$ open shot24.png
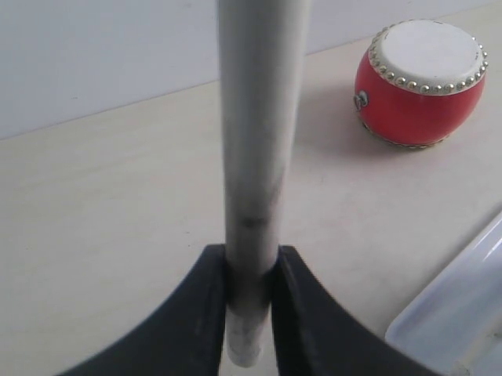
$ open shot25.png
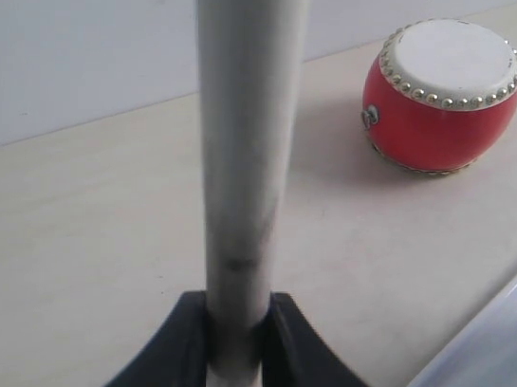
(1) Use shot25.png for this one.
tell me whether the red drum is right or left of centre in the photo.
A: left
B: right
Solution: B
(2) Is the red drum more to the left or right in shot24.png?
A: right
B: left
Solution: A
